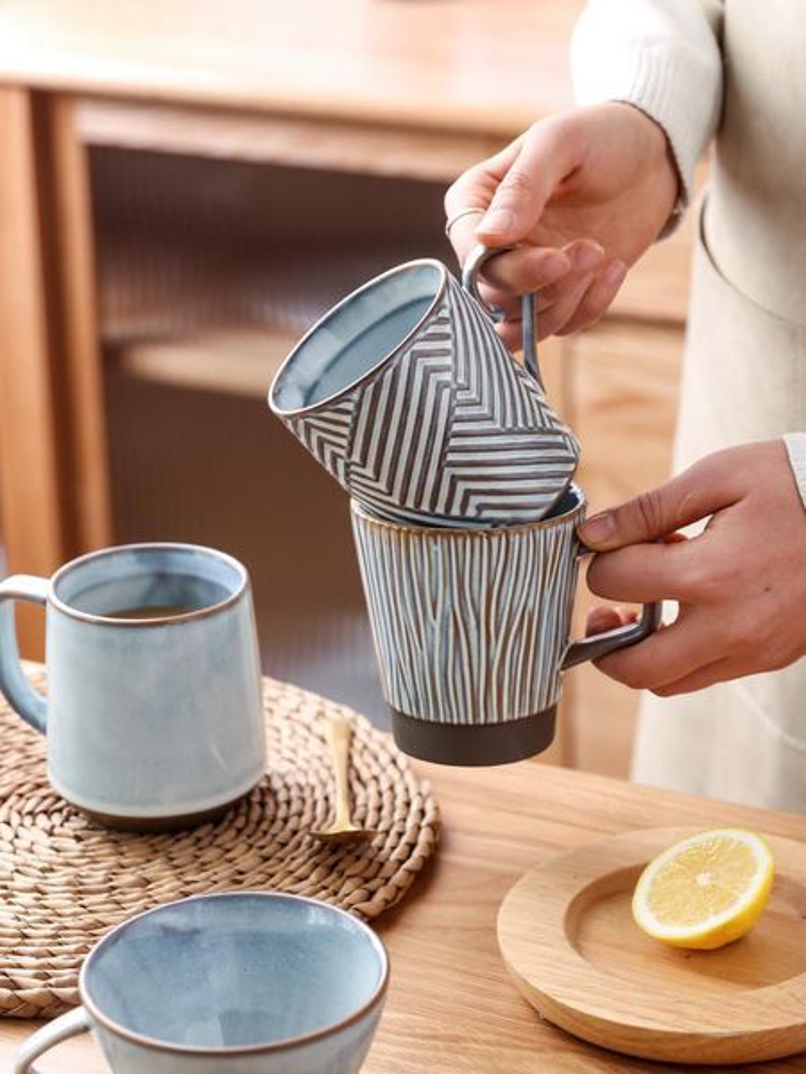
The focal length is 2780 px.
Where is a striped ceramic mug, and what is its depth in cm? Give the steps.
Location: (427, 405)
Edges: (316, 326), (556, 498)
Span in the image = √((556 - 316)² + (498 - 326)²) = 295 px
Real span ≈ 11.2 cm
Depth = focal length · real span / span in the image = 2780 · 11.2 / 295 = 105.5 cm
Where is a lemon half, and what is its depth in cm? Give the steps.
Location: (704, 888)
Edges: (638, 924), (771, 854)
Span in the image = √((771 - 638)² + (924 - 854)²) = 150 px
Real span ≈ 6.1 cm
Depth = focal length · real span / span in the image = 2780 · 6.1 / 150 = 113.1 cm
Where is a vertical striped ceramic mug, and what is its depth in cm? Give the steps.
Location: (479, 632)
Edges: (468, 532), (489, 761)
Span in the image = √((489 - 468)² + (761 - 532)²) = 230 px
Real span ≈ 9.0 cm
Depth = focal length · real span / span in the image = 2780 · 9.0 / 230 = 108.8 cm
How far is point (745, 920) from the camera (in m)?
1.11
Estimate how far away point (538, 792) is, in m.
1.27
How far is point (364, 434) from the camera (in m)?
1.04
